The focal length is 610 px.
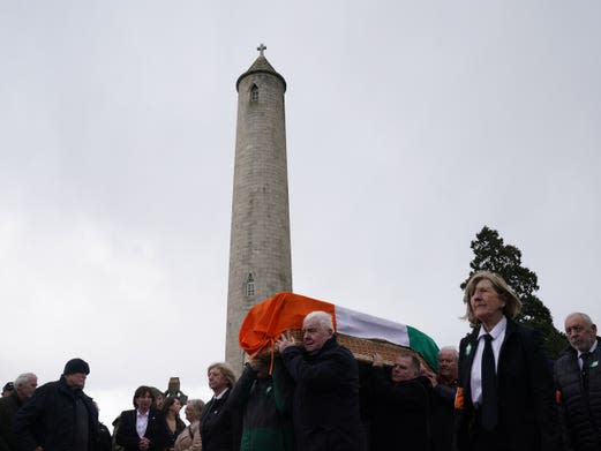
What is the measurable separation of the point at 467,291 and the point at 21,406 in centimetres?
504

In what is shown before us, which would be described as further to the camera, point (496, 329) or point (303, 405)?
point (303, 405)

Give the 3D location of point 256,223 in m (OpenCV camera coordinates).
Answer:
(-1.51, -0.08, 20.97)

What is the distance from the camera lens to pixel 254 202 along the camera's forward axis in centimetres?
2132

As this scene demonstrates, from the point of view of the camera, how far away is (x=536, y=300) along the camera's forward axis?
75.0 ft

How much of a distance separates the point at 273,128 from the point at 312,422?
61.4ft

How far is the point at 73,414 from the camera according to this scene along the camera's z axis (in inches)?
241

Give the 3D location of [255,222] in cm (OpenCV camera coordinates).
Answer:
(-155, -12, 2098)

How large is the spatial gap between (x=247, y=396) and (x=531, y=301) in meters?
19.6

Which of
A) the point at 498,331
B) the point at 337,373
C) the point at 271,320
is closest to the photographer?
the point at 498,331

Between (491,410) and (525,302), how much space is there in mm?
20538

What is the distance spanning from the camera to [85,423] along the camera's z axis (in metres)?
6.29

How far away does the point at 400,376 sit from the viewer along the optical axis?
533cm

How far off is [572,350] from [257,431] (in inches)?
105

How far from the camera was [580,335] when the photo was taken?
4.88 metres

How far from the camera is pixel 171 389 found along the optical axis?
1891 cm

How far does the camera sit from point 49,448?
5875mm

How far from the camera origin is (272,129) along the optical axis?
73.6 ft

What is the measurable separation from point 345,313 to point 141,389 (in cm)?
266

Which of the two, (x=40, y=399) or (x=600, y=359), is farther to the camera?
(x=40, y=399)

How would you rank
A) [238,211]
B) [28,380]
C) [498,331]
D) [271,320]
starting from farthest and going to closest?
1. [238,211]
2. [28,380]
3. [271,320]
4. [498,331]

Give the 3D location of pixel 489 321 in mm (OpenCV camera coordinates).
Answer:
(1140, 576, 3706)

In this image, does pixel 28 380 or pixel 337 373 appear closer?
pixel 337 373
